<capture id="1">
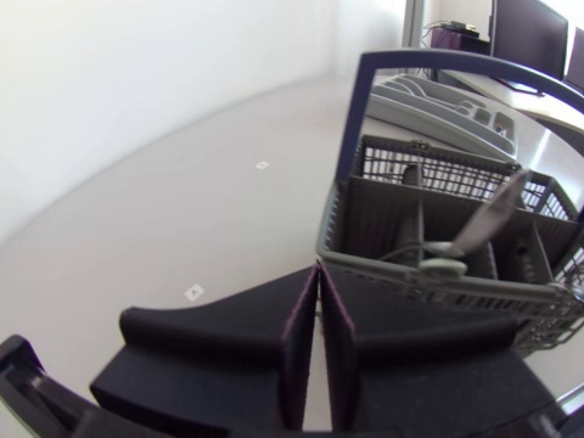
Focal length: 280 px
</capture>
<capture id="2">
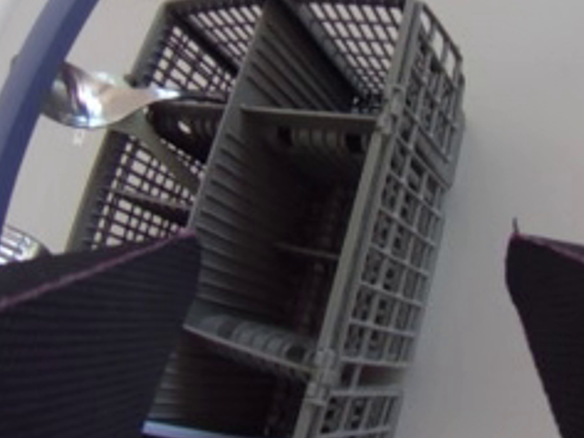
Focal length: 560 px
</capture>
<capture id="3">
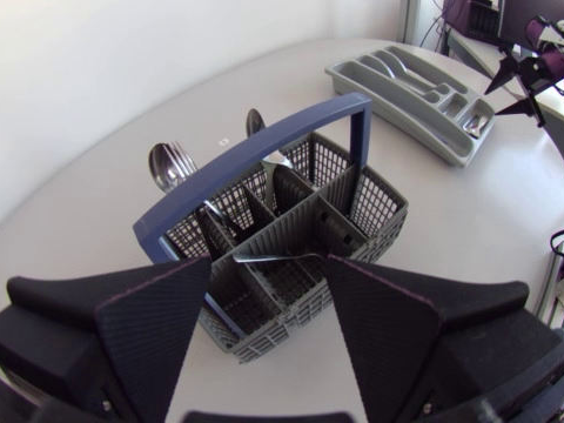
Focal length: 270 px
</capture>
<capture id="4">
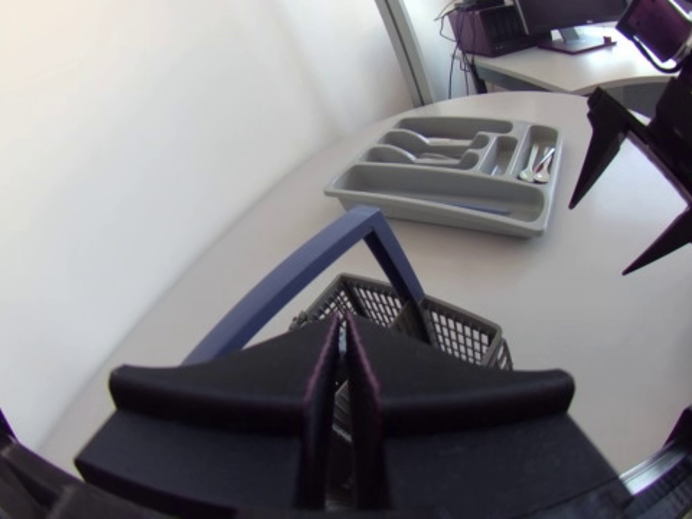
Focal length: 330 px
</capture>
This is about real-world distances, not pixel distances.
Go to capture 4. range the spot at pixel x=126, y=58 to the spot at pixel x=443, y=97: 47in
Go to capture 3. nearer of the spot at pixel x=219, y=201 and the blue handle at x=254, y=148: the blue handle at x=254, y=148
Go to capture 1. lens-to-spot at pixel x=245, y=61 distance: 24in
